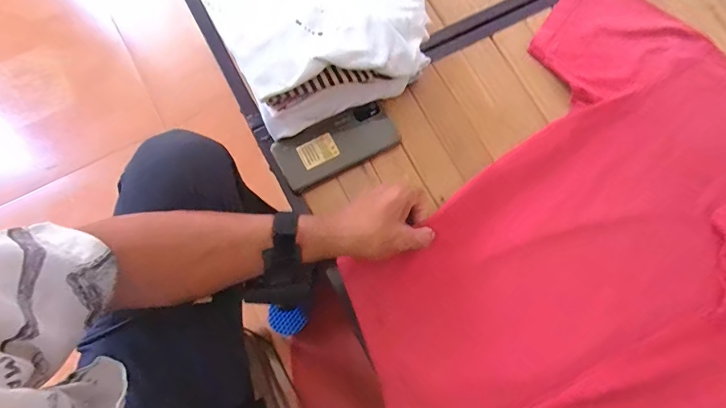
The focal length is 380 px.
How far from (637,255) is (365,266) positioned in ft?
1.131

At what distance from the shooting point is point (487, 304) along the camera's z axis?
1.564 ft

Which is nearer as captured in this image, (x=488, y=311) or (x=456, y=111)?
(x=488, y=311)

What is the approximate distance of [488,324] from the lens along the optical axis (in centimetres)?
47.3

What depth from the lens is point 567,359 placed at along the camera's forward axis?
0.458 metres

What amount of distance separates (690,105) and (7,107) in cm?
137.1

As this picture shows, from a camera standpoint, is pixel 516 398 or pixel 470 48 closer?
pixel 516 398

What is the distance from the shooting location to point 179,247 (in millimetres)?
328

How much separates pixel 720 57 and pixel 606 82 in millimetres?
169

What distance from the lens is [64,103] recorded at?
0.933m

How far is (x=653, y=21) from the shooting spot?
571 mm

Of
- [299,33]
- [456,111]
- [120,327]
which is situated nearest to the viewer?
[120,327]

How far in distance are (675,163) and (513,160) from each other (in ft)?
0.738

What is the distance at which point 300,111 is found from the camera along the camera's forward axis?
0.493 m

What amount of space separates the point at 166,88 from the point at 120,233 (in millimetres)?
780

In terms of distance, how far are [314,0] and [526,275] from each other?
0.420 meters

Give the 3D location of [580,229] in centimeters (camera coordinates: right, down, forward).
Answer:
(27.8, 3.2, 49.1)

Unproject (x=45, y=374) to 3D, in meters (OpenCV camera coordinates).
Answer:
(-0.210, 0.113, 0.254)

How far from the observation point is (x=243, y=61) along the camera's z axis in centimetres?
44.3

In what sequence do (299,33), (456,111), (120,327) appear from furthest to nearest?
(456,111)
(299,33)
(120,327)

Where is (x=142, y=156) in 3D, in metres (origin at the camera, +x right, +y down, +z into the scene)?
(-0.232, -0.049, 0.404)

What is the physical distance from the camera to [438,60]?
1.778 ft

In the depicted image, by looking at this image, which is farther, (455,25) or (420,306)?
(455,25)
